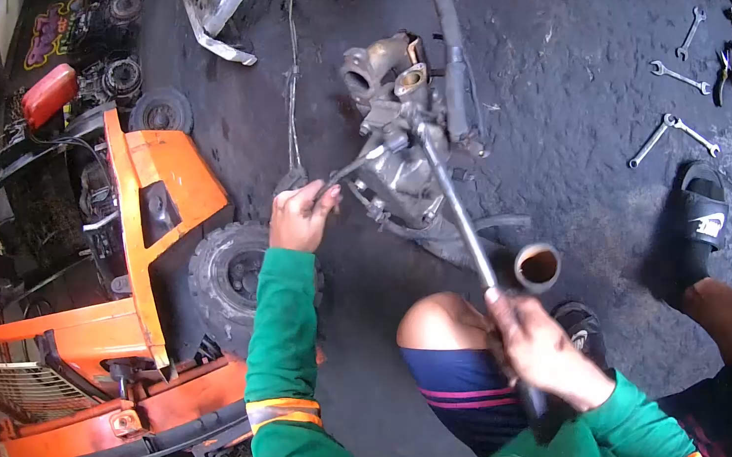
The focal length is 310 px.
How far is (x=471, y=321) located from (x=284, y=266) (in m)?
0.278

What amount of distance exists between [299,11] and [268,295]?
2.700 feet

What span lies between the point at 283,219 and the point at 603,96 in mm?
580

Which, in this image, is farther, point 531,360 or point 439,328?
point 439,328

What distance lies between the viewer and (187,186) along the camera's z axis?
3.665 feet

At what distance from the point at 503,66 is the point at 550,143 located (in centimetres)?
17.9

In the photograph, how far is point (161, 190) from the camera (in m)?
1.066

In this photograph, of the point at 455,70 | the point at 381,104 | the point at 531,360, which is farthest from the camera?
the point at 381,104

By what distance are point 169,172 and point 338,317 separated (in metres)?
0.980

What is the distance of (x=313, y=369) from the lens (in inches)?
15.99

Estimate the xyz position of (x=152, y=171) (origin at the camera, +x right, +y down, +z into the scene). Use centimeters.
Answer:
(-99.8, -25.7, 114.6)

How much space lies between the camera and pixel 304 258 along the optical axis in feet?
1.356

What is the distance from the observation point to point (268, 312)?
39.3cm

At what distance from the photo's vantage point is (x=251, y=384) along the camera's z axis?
0.359 metres

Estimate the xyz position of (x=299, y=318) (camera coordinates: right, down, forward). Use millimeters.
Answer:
(-91, 120, 393)

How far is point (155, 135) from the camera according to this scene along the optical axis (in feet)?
3.878

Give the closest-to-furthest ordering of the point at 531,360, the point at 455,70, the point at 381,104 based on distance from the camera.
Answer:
the point at 531,360
the point at 455,70
the point at 381,104

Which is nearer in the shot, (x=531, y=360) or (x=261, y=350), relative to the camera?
(x=531, y=360)

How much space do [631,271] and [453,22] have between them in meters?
0.586

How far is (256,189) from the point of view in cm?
123.7

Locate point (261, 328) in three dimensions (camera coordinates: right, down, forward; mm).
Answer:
(-146, 136, 389)

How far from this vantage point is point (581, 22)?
1.187 feet

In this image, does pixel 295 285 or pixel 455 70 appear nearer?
pixel 455 70
